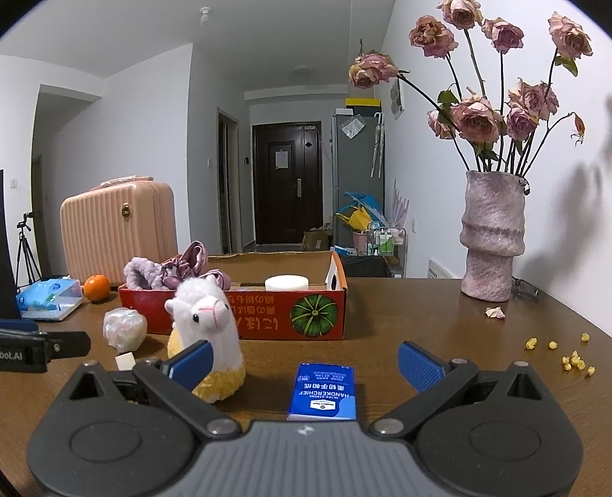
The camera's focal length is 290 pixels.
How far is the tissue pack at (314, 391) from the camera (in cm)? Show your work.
True size ≈ 5.2 cm
Endpoints: (292, 391), (355, 392)
Apparent size = √((355 − 292)² + (392 − 391)²) = 63 px
Distance from the camera = focal length × true size / apparent size = 290 × 5.2 / 63 = 23.9 cm
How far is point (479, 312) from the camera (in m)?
0.413
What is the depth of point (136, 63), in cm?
213.3
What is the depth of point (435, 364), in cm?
9.8
